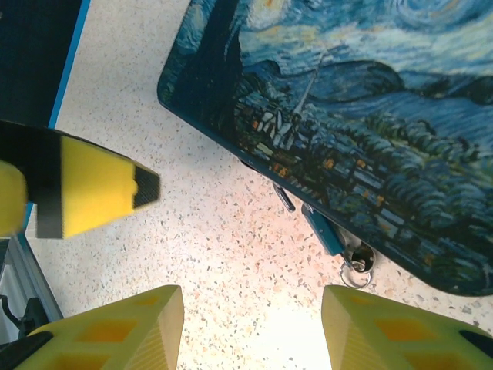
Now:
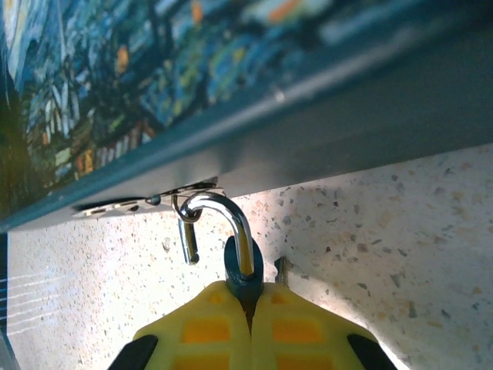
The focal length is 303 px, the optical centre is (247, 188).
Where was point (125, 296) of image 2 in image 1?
[194, 192]
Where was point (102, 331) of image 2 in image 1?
[157, 222]
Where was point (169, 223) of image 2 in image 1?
hidden
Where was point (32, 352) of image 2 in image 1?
[58, 247]
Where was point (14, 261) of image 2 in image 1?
hidden
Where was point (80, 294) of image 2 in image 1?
hidden
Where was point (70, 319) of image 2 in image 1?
hidden
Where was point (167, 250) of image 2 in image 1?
hidden
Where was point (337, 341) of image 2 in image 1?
on the gripper
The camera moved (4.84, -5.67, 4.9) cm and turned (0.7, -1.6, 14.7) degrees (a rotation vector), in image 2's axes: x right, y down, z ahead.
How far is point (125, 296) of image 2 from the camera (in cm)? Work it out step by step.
Same point in image 1: (194, 192)
Lens distortion: small
Without the rotation = (194, 192) rotated by (-0.7, 1.6, -14.7) degrees = (206, 208)
Disparity in y = 208 - 296 = -88 px
Pixels from centre = 208 - 188 = 20 px
Depth = (focal length * move down - pixels from centre * move ahead) / disparity = (303 * (-5.67) - 20 * 4.9) / (-88) = (-1718.01 - 98) / (-88) = -1816.01 / (-88) = 20.6 cm
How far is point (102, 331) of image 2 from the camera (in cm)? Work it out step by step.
Same point in image 1: (157, 222)
Lens distortion: small
Without the rotation = (157, 222) rotated by (-0.7, 1.6, -14.7) degrees = (178, 246)
Disparity in y = 246 - 331 = -85 px
Pixels from centre = 246 - 188 = 58 px
Depth = (focal length * move down - pixels from centre * move ahead) / disparity = (303 * (-5.67) - 58 * 4.9) / (-85) = (-1718.01 - 284.2) / (-85) = -2002.21 / (-85) = 23.6 cm
